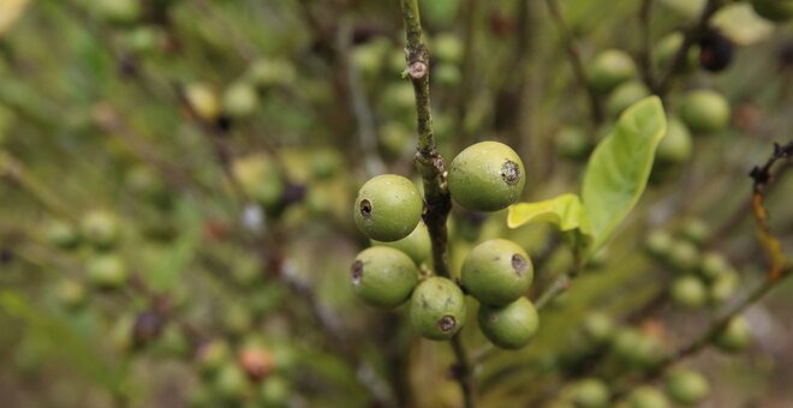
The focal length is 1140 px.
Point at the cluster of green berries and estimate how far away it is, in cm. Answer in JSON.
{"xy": [413, 245], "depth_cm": 22.0}
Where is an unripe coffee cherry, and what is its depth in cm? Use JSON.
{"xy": [487, 177], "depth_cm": 19.1}
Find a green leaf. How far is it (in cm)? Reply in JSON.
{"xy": [621, 168], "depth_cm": 23.2}
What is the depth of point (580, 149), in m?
0.287
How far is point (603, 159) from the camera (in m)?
0.236
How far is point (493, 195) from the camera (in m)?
0.193
